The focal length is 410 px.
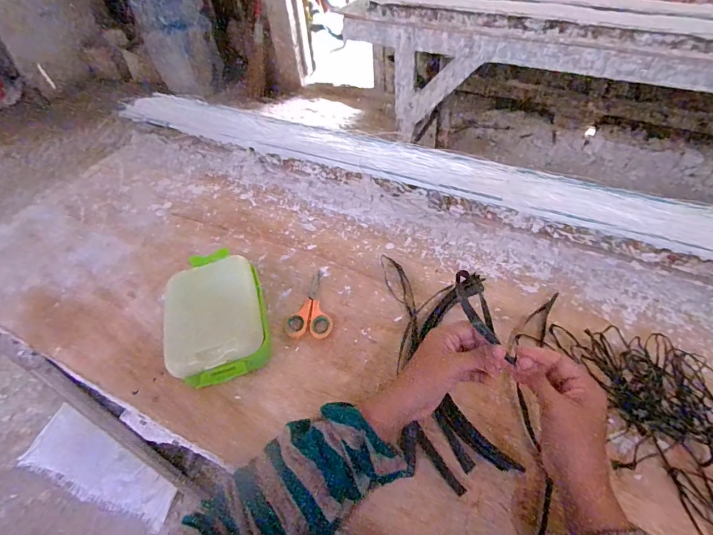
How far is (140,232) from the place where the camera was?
0.707 metres

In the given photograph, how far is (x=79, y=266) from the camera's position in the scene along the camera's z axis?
25.99 inches

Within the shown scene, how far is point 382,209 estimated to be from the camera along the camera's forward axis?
2.296 ft

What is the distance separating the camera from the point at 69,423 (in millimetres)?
1289

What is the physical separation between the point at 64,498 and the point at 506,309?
1.353 meters

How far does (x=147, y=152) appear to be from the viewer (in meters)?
0.880

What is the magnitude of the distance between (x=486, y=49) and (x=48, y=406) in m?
1.914

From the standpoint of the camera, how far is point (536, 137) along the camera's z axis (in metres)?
2.275

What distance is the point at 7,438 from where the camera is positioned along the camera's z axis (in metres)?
1.314

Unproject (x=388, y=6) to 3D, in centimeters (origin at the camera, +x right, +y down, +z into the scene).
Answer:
(10.7, -87.3, 135.8)

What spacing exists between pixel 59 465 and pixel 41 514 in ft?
0.407

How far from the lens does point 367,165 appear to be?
705 millimetres

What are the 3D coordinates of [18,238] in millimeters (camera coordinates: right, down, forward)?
(-586, -51, 705)

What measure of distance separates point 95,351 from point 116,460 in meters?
0.909

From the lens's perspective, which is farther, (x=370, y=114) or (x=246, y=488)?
(x=370, y=114)

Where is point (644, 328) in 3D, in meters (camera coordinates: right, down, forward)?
(0.364, 0.077, 0.513)

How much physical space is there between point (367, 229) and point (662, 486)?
483 mm

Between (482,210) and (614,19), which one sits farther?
(614,19)

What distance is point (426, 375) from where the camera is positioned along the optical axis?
418mm

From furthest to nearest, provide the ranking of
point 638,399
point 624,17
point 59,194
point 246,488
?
point 624,17, point 59,194, point 638,399, point 246,488

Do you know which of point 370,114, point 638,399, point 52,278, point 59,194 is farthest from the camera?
point 370,114

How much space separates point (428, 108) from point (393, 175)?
97.3 centimetres

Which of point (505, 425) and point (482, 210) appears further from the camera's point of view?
point (482, 210)
